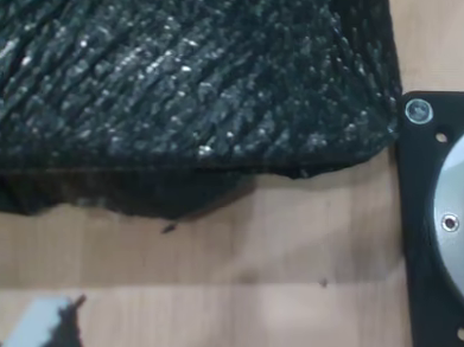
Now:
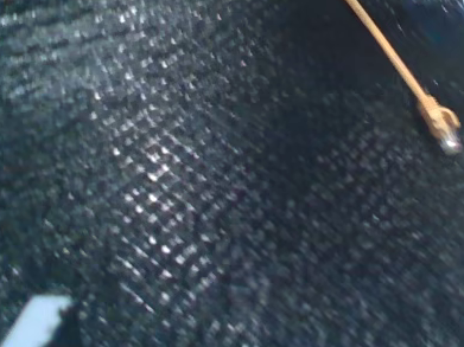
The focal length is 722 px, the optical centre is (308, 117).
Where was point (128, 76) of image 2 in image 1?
out of view
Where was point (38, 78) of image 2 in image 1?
out of view
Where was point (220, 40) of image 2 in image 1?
out of view
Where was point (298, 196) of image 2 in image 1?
out of view
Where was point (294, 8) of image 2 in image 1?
out of view
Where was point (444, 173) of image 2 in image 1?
out of view
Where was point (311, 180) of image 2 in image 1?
out of view
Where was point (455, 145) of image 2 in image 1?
out of view
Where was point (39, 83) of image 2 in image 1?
out of view
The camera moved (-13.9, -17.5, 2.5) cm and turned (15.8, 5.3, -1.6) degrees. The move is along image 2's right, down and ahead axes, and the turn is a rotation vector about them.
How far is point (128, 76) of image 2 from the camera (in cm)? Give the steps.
Match in image 1: out of view, so can't triangulate
Depth by eye ≈ 41.6 cm
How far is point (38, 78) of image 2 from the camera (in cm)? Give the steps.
Match in image 1: out of view, so can't triangulate
Depth by eye ≈ 40.2 cm
